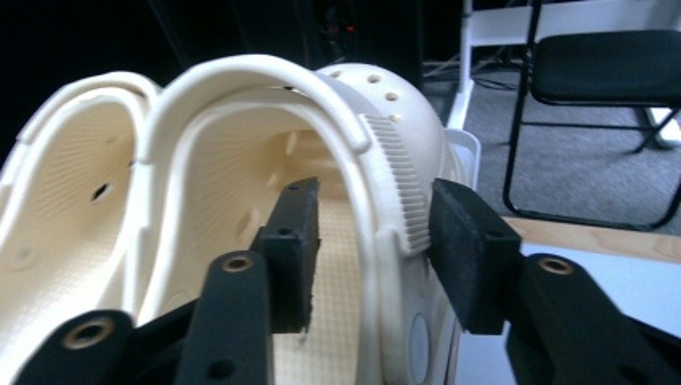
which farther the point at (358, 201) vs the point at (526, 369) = point at (358, 201)
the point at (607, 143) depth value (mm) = 1320
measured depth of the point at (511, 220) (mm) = 402
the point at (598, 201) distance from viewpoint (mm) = 1144
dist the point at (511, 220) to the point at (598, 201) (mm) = 990
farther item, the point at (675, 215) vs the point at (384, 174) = point at (675, 215)
